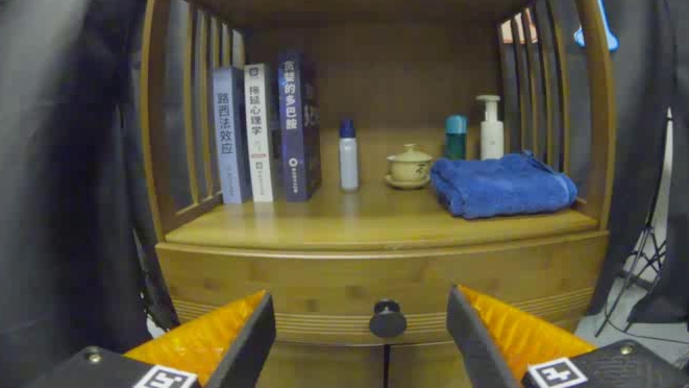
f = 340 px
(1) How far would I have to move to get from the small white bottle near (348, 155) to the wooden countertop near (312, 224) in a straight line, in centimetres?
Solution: Approx. 21.8 centimetres.
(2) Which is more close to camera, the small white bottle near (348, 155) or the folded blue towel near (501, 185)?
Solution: The folded blue towel.
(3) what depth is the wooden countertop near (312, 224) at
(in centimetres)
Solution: Approx. 42.4 centimetres.
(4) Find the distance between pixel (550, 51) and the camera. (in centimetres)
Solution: Approx. 42.3 centimetres.
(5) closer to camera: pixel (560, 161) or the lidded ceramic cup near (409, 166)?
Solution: Pixel (560, 161).
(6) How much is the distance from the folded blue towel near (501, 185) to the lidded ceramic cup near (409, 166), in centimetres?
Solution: Approx. 20.7 centimetres.
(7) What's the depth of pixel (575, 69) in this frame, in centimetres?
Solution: Approx. 68.7 centimetres.
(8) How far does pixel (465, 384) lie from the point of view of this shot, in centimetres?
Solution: Approx. 38.0 centimetres.
